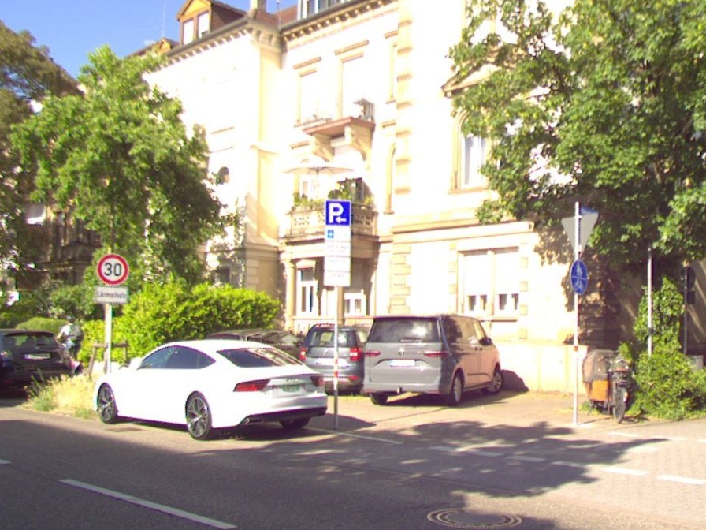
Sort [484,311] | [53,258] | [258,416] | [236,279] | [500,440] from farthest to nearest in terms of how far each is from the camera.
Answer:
[53,258] > [236,279] > [484,311] > [500,440] > [258,416]

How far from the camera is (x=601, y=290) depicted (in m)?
19.1

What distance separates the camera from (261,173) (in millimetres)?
31586

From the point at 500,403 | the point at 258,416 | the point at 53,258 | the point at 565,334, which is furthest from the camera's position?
the point at 53,258

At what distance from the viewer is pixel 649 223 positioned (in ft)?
48.8

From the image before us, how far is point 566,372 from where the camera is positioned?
18682mm

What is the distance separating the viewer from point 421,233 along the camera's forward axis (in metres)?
23.7

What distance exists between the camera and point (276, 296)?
31.7 metres

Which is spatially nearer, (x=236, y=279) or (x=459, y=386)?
(x=459, y=386)

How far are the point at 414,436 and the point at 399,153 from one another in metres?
13.8

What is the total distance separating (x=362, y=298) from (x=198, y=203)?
12.1 m

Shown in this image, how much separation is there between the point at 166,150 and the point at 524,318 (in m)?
10.5

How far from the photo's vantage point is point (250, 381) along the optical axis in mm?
11298

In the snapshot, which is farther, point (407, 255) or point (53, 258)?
point (53, 258)

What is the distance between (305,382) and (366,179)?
55.7 ft

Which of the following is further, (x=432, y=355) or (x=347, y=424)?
(x=432, y=355)

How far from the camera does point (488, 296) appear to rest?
72.0 feet

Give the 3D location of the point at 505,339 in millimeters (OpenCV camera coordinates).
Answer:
(4250, 1996, 21345)

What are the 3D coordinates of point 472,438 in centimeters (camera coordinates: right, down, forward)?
(185, 261, 1192)

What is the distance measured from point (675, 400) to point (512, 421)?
3296 mm

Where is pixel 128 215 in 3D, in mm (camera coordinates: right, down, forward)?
(-4427, -945, 16529)

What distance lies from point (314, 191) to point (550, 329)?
1373 cm

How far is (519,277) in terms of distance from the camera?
2098cm
